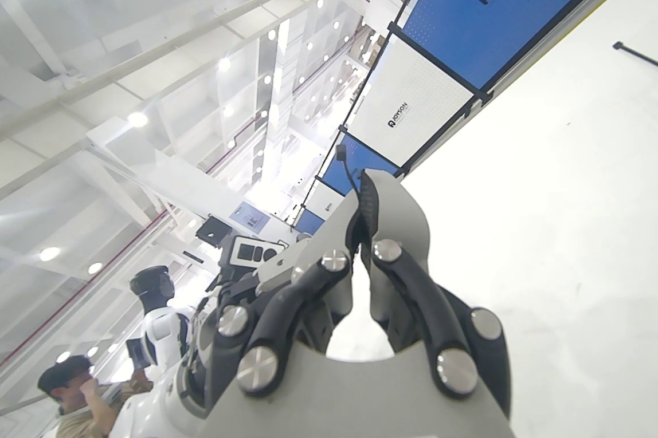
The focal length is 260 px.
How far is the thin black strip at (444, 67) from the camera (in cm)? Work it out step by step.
Actual size ≈ 104.0 cm
Opposite edges: (389, 26), (483, 96)
Apparent size = √((483 − 389)² + (96 − 26)²) = 117 px
Depth = focal length × actual size ÷ apparent size = 260 × 104.0 ÷ 117 = 231.1 cm
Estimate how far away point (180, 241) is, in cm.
758.7
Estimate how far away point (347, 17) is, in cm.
855.8
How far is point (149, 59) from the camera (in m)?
5.506
